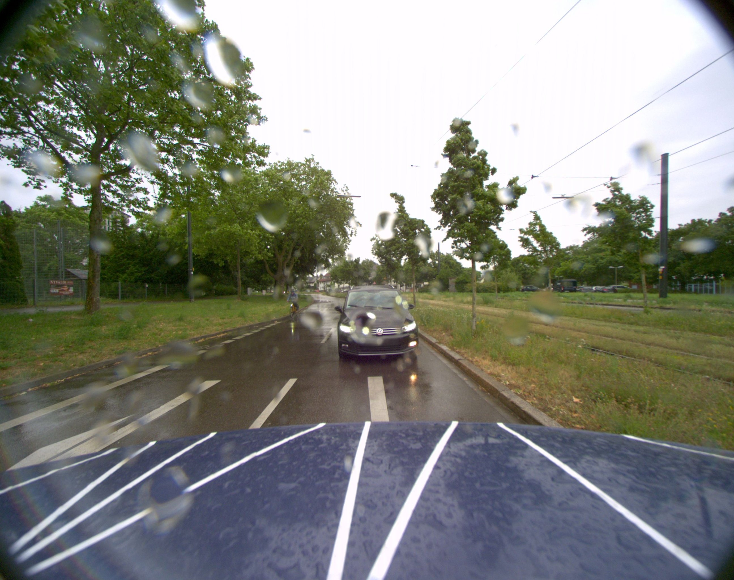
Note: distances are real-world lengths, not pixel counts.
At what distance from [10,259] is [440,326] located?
72.4 ft

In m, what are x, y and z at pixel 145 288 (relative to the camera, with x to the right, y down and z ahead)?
(-18.60, -0.38, 21.49)

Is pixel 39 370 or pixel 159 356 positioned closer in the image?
pixel 39 370

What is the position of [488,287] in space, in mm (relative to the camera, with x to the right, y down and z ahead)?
(19427, -927, 41861)

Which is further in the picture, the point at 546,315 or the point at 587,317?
the point at 546,315

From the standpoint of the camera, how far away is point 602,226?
12.2m

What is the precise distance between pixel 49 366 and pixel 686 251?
54.4 meters

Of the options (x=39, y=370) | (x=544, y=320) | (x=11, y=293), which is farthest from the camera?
(x=11, y=293)

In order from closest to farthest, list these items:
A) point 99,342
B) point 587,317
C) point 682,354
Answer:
1. point 682,354
2. point 99,342
3. point 587,317

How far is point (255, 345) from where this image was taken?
27.1 feet

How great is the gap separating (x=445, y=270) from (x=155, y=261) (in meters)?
49.0

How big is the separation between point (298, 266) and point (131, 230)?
65.0 ft

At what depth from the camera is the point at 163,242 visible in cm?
2432

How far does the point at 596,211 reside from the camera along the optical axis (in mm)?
12208

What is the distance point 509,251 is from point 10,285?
31606 mm

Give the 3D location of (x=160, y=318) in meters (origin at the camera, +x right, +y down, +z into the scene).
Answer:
(-9.07, 1.10, 11.22)

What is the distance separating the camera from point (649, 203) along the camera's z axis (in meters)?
11.6

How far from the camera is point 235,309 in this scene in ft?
54.5

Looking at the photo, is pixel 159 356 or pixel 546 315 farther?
pixel 546 315

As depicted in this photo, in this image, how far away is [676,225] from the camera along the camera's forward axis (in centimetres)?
3497

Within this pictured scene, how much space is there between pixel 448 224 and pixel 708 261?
4160cm

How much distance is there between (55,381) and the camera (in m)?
4.93

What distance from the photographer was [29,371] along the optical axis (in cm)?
505
